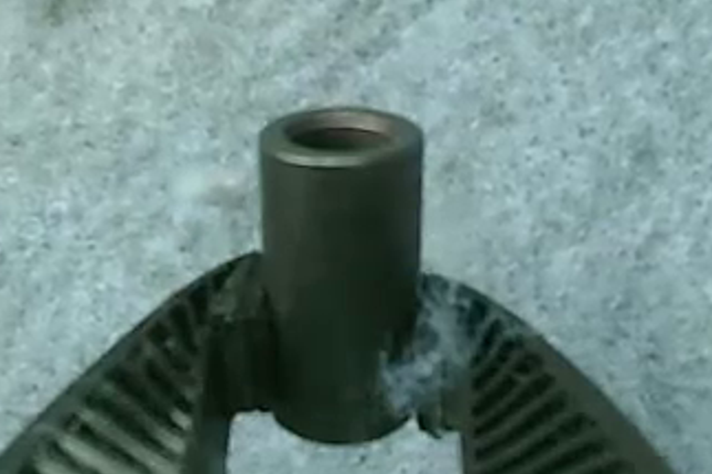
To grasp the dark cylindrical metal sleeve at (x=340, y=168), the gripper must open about 17 millimeters.
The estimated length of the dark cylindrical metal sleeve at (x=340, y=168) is 37 millimeters.
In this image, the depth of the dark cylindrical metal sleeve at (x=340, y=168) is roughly 103 millimeters.
